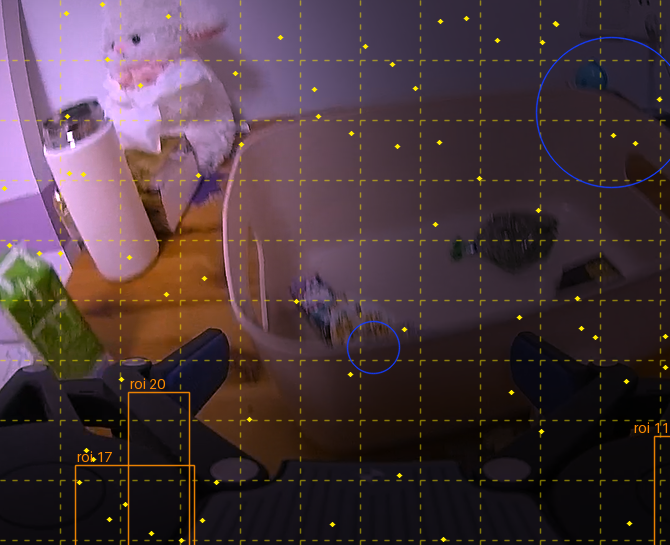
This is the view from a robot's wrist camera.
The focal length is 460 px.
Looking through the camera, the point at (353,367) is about 178 mm away.
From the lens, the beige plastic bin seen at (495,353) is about 186 mm away.
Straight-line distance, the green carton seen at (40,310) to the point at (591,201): 430 mm.
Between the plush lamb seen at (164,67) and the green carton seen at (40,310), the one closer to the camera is the green carton.
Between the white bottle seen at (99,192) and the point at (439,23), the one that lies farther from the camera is the point at (439,23).
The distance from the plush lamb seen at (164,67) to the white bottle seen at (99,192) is 189 mm.
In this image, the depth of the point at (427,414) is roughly 220 mm.
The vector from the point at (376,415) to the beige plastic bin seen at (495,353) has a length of 65 mm.
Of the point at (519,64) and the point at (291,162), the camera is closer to the point at (291,162).
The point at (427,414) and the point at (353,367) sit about 67 mm from each other.
